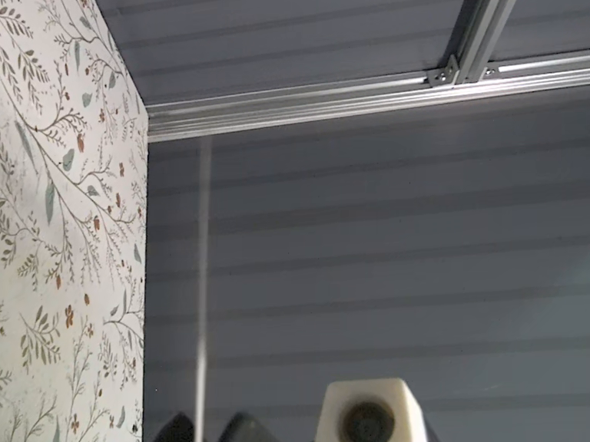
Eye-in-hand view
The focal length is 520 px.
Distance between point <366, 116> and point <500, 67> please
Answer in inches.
It's about 7.1 in.
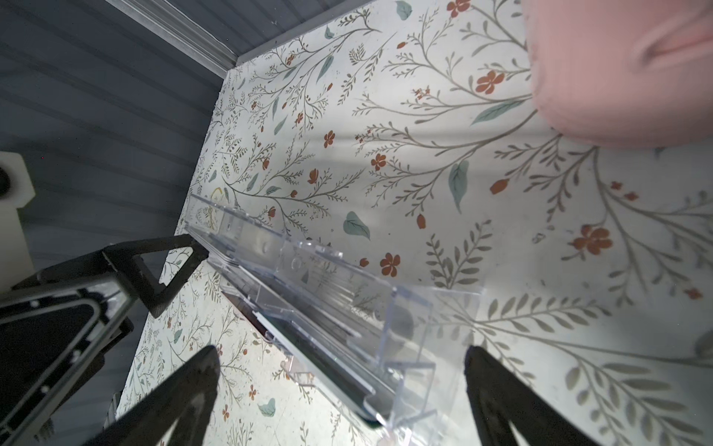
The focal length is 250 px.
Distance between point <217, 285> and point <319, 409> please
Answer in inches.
It's about 8.8 in.
